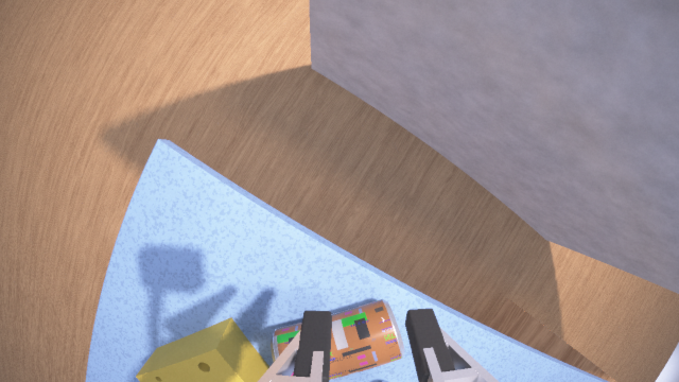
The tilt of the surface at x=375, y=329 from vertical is 46 degrees.
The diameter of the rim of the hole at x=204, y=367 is 1.3 cm.
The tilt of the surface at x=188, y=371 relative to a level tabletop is 0 degrees.
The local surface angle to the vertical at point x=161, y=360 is 0 degrees.
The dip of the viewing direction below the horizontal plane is 82 degrees.
